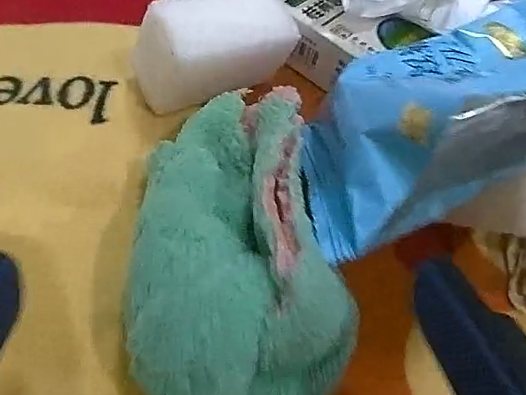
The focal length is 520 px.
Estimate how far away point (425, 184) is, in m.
0.12
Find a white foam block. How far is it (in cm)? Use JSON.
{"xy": [208, 44], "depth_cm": 18.7}
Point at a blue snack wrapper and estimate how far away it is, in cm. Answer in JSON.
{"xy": [417, 127], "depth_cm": 11.8}
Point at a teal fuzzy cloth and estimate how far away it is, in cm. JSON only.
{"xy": [240, 320], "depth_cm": 10.6}
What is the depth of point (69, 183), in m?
0.18
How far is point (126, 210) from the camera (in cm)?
17.6
